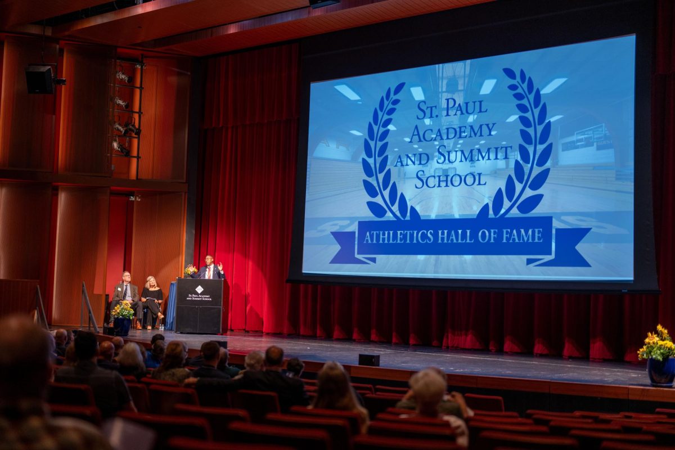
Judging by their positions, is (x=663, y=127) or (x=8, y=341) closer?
(x=8, y=341)

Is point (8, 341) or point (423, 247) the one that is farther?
point (423, 247)

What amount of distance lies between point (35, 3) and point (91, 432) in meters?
10.9

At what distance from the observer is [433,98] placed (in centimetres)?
943

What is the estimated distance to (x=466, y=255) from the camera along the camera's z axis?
890 centimetres

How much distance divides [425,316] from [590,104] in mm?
3870

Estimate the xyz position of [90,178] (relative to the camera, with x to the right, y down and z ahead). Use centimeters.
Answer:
(-420, -79, 1230)

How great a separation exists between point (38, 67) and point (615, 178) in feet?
27.4

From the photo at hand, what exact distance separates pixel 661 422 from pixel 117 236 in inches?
473

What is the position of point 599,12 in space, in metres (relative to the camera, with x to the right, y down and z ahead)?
(2.96, -2.40, 8.18)

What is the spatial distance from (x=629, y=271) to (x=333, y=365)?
5514mm

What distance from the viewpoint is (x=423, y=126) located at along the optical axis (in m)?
9.46

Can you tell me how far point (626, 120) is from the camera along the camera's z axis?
7.92 m

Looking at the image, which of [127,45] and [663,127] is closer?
[663,127]

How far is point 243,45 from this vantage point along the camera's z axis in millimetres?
12344

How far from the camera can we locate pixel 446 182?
9.24m

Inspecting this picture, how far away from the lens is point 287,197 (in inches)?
470

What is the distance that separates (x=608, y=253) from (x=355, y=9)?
4823 mm

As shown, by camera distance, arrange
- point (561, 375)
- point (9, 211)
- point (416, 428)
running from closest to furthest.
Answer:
point (416, 428) < point (561, 375) < point (9, 211)

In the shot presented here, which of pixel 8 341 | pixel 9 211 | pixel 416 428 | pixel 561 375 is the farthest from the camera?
pixel 9 211

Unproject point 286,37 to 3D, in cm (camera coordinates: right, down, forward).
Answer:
(-82, -301, 1163)

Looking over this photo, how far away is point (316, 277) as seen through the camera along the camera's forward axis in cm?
1037

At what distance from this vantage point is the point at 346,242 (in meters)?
10.1
